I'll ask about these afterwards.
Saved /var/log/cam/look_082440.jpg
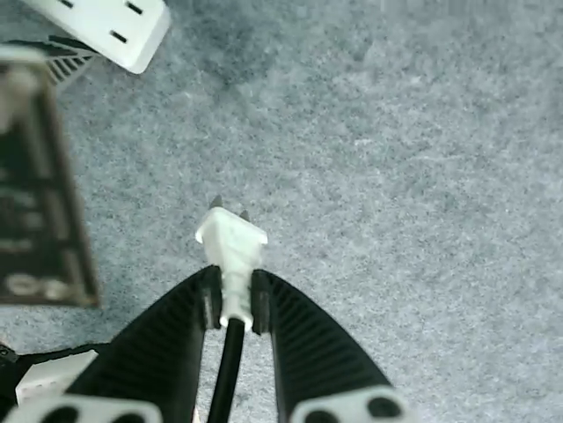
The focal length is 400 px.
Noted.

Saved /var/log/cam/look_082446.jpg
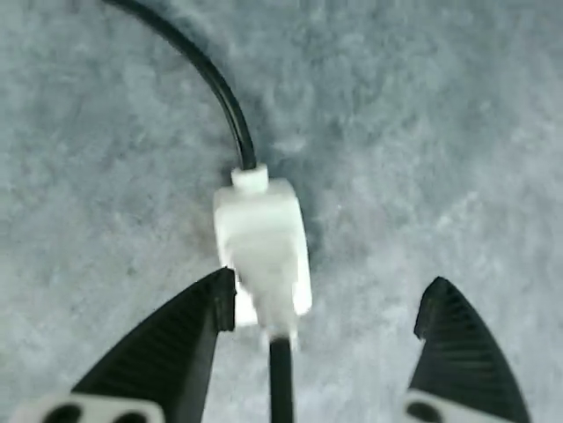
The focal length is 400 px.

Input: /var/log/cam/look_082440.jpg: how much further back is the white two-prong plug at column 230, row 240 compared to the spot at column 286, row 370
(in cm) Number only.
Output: 4.9
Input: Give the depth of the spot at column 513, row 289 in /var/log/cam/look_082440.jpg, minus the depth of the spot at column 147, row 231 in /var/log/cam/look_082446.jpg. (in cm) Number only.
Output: 6.2
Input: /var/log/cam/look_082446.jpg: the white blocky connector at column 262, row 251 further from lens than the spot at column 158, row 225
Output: nope
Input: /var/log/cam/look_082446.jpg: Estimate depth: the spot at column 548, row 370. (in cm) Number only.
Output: 21.2
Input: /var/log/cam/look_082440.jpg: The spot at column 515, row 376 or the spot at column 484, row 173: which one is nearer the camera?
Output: spot at column 484, row 173
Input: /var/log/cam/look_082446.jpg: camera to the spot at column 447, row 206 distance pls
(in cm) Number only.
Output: 16.8
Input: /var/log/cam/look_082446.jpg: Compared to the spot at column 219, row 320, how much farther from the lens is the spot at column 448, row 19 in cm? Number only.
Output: 2.5
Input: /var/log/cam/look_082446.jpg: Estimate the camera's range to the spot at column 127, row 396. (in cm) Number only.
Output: 7.7
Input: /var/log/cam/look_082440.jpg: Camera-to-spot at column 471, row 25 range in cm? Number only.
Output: 16.8
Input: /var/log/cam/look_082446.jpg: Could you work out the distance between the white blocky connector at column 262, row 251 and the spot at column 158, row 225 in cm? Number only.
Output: 5.4
